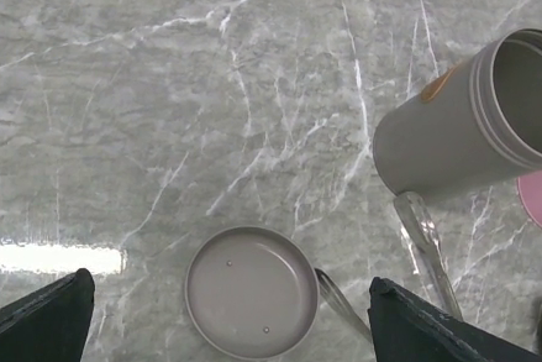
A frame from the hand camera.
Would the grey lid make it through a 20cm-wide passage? yes
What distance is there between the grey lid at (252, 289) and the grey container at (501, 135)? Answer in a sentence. In the real scene, the grey lid at (252, 289) and the grey container at (501, 135) are separated by 22.7cm, point to point.
